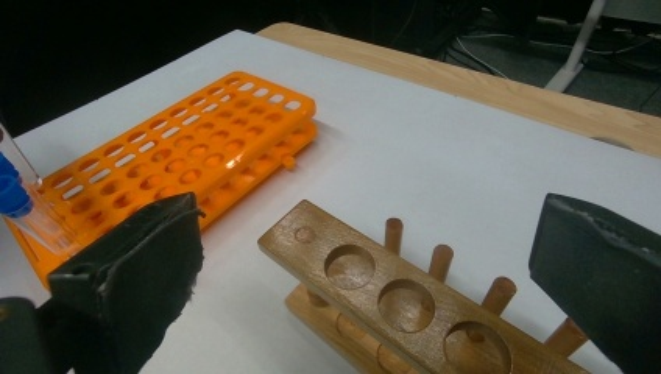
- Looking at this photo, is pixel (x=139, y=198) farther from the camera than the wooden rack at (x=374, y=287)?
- Yes.
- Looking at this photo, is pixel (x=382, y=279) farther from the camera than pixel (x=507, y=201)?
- No.
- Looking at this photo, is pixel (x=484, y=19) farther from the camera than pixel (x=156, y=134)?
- Yes.
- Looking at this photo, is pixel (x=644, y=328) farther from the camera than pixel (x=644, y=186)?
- No.
